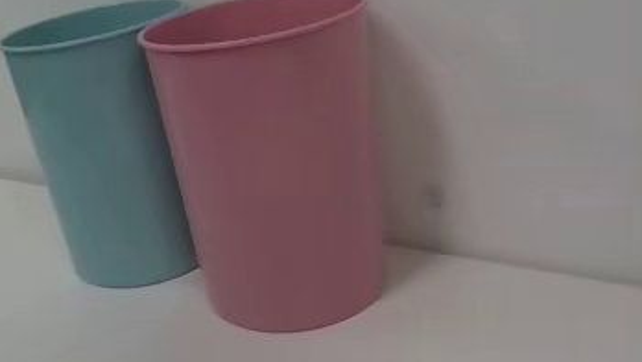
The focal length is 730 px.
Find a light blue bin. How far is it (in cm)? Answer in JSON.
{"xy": [87, 98], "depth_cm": 56.6}
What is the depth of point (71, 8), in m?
0.764
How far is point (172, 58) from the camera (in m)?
0.473
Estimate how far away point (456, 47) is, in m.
0.523
